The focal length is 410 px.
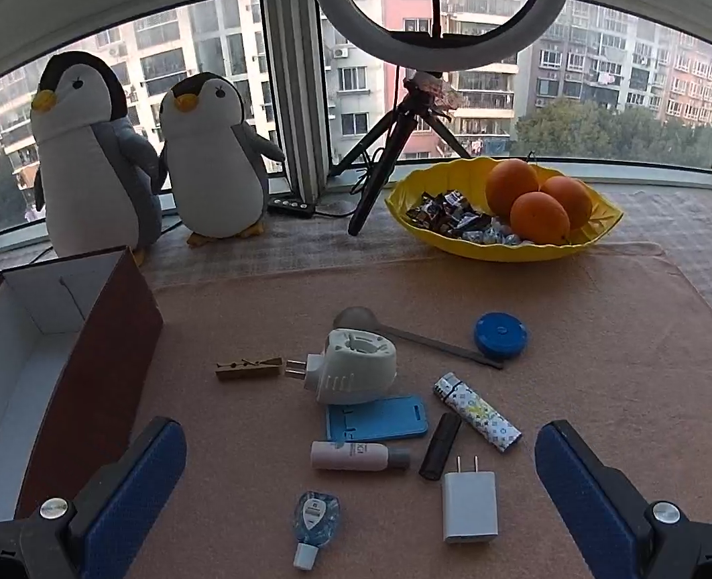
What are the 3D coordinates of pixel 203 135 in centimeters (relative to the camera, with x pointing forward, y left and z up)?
(43.3, 17.6, 17.9)

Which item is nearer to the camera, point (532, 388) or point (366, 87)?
point (532, 388)

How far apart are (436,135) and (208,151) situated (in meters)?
0.34

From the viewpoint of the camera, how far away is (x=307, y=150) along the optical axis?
20.63 inches

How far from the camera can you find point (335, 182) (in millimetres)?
589

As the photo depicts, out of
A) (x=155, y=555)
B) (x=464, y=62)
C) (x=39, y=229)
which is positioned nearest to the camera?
(x=155, y=555)

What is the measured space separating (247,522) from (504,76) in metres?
0.64

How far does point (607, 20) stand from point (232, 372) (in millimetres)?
727

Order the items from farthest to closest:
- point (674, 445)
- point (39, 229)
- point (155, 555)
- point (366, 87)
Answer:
point (39, 229), point (366, 87), point (674, 445), point (155, 555)

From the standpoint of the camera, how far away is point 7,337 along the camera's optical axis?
33.3 cm

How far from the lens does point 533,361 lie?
344 millimetres

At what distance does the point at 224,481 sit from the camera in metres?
0.28

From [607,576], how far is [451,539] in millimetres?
195

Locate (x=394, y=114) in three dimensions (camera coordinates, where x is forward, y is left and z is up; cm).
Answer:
(47.8, -4.7, 21.6)

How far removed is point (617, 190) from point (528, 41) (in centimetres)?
36.7

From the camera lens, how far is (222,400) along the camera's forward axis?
0.33m

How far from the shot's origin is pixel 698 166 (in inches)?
25.37

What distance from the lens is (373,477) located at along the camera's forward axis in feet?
0.91

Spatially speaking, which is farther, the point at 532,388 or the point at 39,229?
the point at 39,229

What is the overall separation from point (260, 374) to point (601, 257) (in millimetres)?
420

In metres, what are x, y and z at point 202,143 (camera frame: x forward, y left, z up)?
(0.438, 0.179, 0.171)

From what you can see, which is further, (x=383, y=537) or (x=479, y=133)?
(x=479, y=133)

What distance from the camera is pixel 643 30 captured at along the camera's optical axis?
1.536 ft
